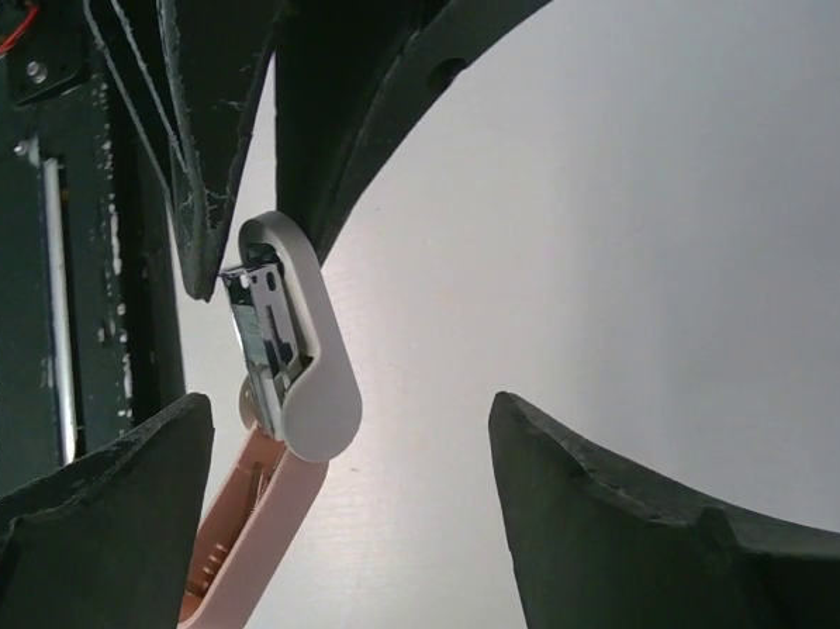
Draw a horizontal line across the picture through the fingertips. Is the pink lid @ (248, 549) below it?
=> Yes
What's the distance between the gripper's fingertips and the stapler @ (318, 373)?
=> About 1.5 cm
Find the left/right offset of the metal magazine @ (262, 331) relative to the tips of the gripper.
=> 2.2 cm to the left
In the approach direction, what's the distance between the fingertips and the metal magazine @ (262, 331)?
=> About 1.9 cm
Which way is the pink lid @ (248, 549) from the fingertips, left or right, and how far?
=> 2.7 cm to the left
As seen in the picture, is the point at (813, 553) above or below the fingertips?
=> Below
